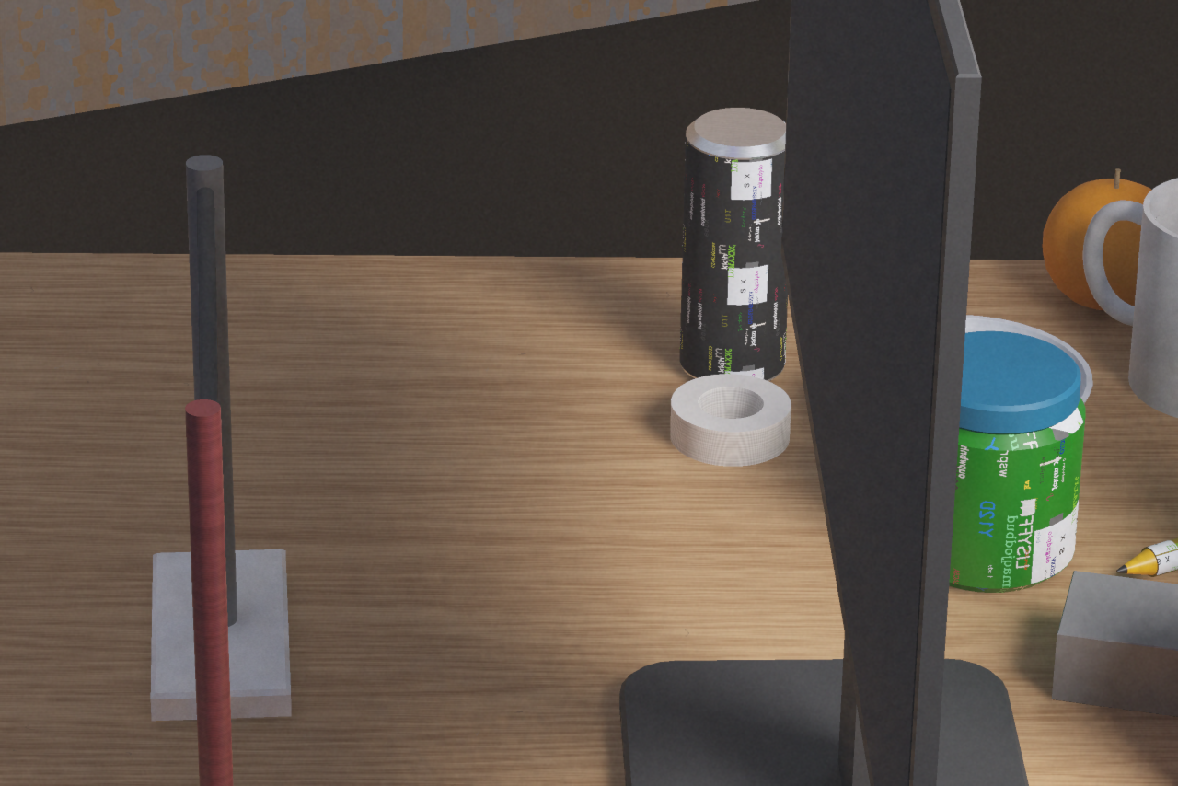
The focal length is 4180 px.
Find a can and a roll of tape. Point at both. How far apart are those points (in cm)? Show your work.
Can: pixel (733, 246), depth ~ 204.1 cm
Roll of tape: pixel (730, 420), depth ~ 201.8 cm
Gap across the image ~ 8.5 cm
Depth gap = 204.1 - 201.8 = 2.3 cm
Straight-line distance = sqrt(gap across the image**2 + depth gap**2) = sqrt(8.5**2 + 2.3**2) = 8.8 cm
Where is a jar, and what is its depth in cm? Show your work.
Pixel: (1016, 463)
Edges: (1011, 591), (1027, 335)
Size in pixels = sqrt((1027 - 1011)**2 + (591 - 335)**2) = 256 px
Actual size ~ 11.8 cm
Depth = focal length * actual size / size in pixels = 4180 * 11.8 / 256 = 192.7 cm
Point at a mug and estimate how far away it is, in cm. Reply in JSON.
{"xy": [1150, 292], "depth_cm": 205.1}
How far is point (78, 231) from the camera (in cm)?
413.2
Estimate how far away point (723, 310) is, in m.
2.06
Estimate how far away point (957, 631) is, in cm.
188.8
